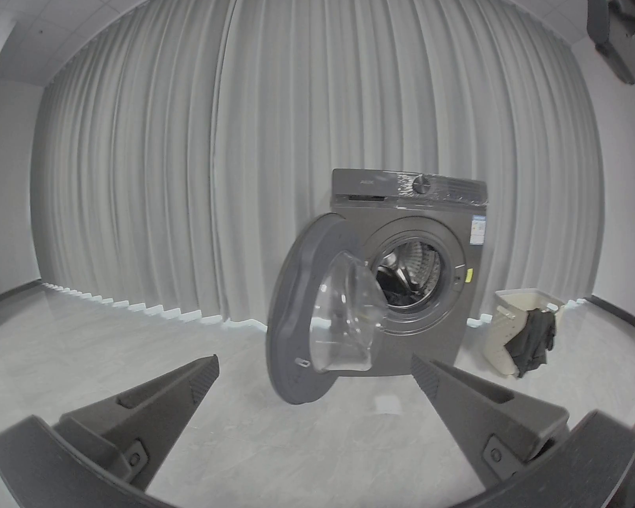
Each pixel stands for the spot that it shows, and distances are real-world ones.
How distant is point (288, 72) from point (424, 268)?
1.26 meters

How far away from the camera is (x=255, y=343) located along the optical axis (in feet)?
3.45

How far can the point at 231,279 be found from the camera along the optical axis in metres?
1.16

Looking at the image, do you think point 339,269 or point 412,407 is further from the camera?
point 412,407

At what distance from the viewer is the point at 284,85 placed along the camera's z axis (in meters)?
0.90

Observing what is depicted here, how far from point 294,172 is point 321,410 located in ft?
3.53

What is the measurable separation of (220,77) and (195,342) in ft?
5.10

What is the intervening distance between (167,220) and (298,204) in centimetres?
84.3

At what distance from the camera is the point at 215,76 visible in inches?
35.40

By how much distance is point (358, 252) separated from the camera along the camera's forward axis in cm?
56.5

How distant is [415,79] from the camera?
912mm

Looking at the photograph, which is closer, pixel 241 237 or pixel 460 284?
pixel 460 284

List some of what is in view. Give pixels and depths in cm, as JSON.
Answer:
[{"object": "open door", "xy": [319, 325], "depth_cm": 36.6}]

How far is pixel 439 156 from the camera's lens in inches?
38.17

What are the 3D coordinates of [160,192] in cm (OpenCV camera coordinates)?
(-99.9, -40.0, 107.4)

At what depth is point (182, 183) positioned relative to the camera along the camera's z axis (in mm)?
1063

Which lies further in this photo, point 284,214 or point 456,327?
point 284,214

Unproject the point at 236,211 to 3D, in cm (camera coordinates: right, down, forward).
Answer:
(-45.1, -24.2, 108.6)
